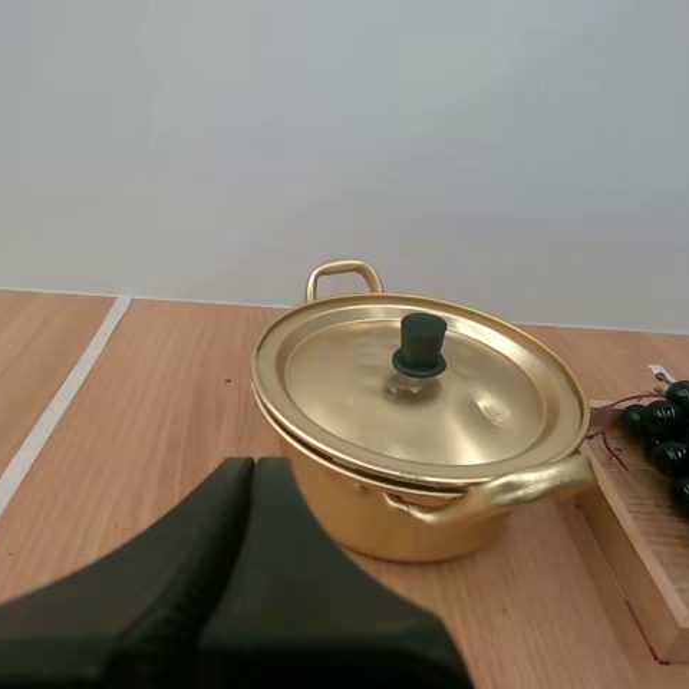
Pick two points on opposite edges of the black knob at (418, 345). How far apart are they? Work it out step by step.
Physical size ~ 3.3 cm
Edges: (418, 378), (420, 313)
Size in the image = sqrt((420 - 418)**2 + (378 - 313)**2) = 65 px
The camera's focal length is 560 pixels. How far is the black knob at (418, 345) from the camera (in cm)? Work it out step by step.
Distance from the camera = focal length * physical size / size in the image = 560 * 3.3 / 65 = 28.4 cm
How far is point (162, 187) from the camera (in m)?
0.440
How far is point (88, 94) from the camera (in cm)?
40.4
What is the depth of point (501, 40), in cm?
38.6
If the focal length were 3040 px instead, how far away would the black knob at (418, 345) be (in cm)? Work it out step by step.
Distance from the camera = focal length * physical size / size in the image = 3040 * 3.3 / 65 = 154.3 cm
